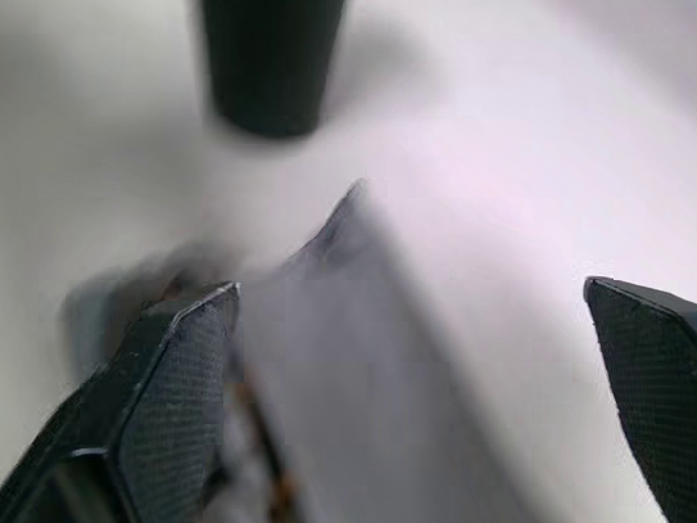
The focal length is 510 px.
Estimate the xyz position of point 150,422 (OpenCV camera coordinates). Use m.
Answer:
(-0.025, 0.020, 0.064)

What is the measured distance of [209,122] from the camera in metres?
0.259

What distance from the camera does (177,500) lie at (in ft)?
0.230

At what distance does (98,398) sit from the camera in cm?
6.2

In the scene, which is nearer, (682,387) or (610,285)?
(682,387)

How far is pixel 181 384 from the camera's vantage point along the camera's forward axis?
0.240ft

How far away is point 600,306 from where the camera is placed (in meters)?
0.097

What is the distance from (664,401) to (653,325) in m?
0.011

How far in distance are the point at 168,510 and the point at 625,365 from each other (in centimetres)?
7.6

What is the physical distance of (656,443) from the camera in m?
0.076

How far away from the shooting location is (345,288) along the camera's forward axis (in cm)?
21.2

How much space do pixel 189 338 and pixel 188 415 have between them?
11 mm

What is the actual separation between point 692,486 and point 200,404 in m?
0.072

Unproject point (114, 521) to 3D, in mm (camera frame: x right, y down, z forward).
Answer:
(-27, 30, 59)

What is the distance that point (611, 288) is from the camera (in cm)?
9.3

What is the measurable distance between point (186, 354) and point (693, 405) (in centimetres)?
7.2

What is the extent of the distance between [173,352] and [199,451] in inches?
0.71

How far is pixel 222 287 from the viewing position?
0.096 meters

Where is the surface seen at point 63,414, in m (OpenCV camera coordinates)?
(-0.034, 0.018, 0.061)
